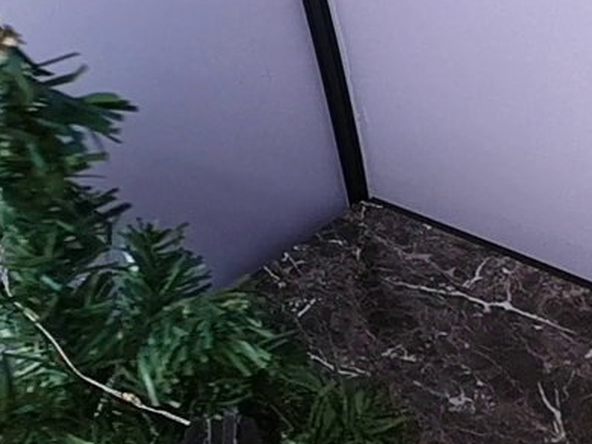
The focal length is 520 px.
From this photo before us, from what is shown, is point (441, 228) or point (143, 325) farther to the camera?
point (441, 228)

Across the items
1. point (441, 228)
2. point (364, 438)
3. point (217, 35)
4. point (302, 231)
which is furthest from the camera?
point (302, 231)

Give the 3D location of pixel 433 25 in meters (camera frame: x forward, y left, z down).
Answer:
(0.660, -0.195, -0.263)

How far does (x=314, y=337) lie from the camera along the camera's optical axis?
2.228ft

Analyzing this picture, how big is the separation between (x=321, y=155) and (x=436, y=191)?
0.216m

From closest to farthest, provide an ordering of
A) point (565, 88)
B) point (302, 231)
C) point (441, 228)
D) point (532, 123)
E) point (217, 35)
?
point (565, 88), point (532, 123), point (217, 35), point (441, 228), point (302, 231)

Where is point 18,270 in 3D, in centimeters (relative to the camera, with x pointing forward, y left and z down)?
(12.4, 7.3, 1.4)

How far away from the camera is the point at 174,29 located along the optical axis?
67.1 centimetres

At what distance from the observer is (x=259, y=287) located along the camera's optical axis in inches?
31.17

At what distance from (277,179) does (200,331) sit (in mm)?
734

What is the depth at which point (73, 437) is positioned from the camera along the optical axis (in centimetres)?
14.8

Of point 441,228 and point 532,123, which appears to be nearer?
point 532,123

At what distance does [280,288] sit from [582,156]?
463 millimetres

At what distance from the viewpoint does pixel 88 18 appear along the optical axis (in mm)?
589

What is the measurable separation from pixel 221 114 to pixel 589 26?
1.720 feet

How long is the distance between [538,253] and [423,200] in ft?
0.739

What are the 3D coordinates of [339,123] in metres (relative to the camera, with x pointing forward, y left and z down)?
(0.900, -0.079, -0.171)

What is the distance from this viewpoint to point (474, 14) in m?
0.601

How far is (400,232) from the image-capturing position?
0.827 m

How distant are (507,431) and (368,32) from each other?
0.587m

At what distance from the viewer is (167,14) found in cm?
65.6

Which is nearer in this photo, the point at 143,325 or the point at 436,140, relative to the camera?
the point at 143,325

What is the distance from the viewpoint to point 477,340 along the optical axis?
23.92 inches
